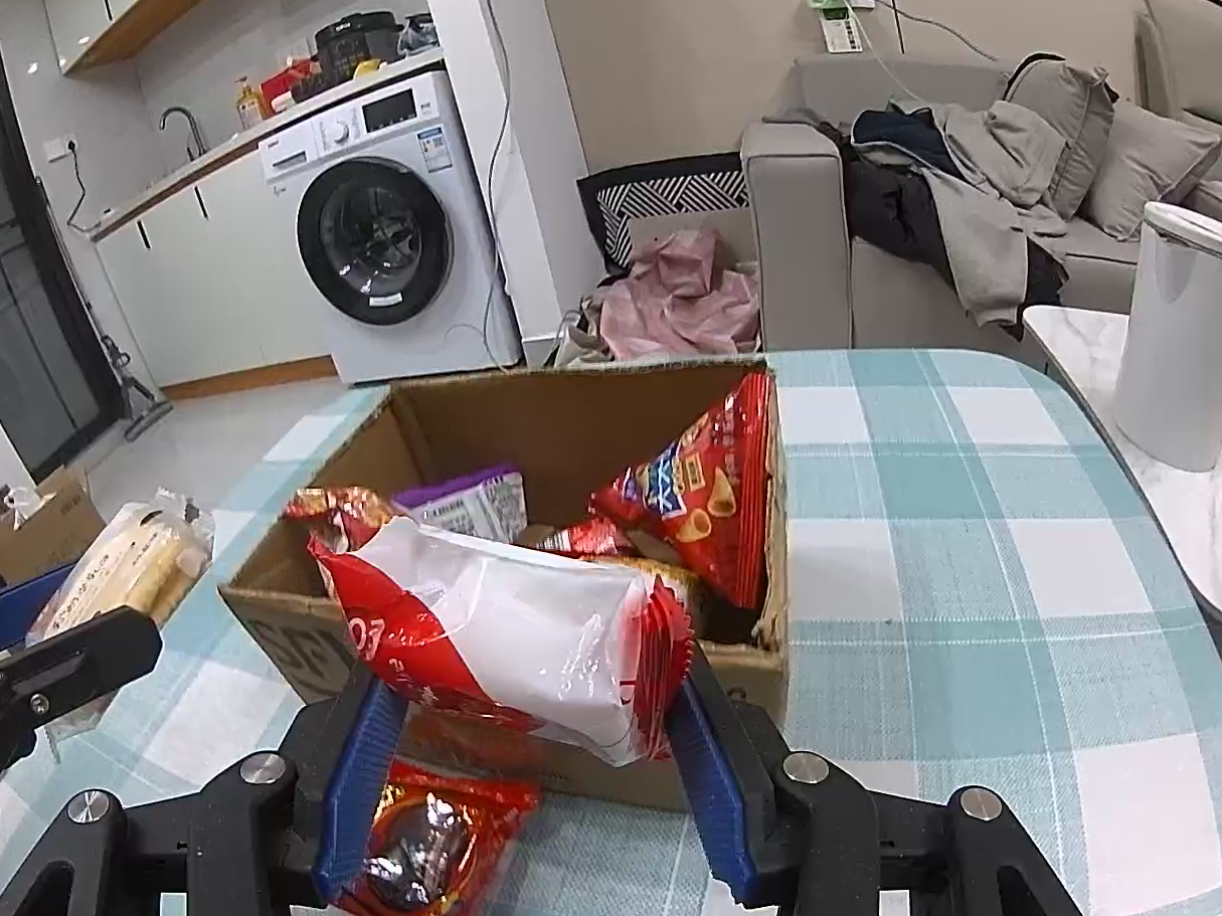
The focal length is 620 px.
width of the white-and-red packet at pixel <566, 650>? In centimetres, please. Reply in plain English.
The white-and-red packet at pixel <566, 650> is roughly 3.2 cm across.
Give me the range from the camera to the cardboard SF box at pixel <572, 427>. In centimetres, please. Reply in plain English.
The range from the camera to the cardboard SF box at pixel <572, 427> is 33.8 cm.
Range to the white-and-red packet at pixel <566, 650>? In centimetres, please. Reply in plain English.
The range from the camera to the white-and-red packet at pixel <566, 650> is 10.1 cm.
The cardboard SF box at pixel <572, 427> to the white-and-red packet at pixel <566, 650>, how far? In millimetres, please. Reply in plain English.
From the cardboard SF box at pixel <572, 427> to the white-and-red packet at pixel <566, 650> it is 246 mm.
